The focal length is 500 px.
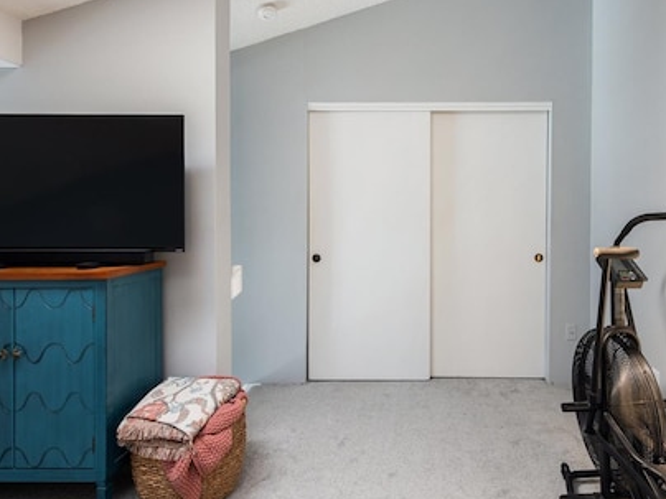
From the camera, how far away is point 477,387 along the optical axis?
3.38m

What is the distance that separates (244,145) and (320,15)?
1.02 meters

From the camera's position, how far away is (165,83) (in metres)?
2.49

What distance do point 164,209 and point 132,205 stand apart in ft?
0.42

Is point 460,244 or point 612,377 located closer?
point 612,377

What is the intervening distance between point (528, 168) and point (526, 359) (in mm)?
1379

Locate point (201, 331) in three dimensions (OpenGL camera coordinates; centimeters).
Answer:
(-61, -39, -256)

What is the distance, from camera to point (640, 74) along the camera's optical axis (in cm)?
238

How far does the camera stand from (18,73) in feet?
8.42

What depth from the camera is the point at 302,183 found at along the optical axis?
3.55 metres

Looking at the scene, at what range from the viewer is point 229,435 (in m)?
2.15

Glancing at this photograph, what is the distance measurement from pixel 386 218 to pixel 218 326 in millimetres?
1464

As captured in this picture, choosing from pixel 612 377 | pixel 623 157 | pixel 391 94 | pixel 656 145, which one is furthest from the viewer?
pixel 391 94

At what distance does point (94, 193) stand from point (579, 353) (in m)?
2.20

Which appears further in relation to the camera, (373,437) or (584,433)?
(373,437)

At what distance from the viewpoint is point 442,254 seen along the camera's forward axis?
11.7ft

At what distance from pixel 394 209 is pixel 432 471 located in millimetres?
1779

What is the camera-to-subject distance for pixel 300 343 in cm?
363

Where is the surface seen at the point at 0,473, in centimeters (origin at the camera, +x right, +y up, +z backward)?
(-124, -85, -217)

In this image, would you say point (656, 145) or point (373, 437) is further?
point (373, 437)

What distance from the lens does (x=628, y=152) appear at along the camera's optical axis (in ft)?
8.34

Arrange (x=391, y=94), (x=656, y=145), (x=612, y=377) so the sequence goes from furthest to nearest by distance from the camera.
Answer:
(x=391, y=94) > (x=656, y=145) > (x=612, y=377)

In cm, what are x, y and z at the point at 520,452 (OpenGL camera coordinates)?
(94, -102, -245)
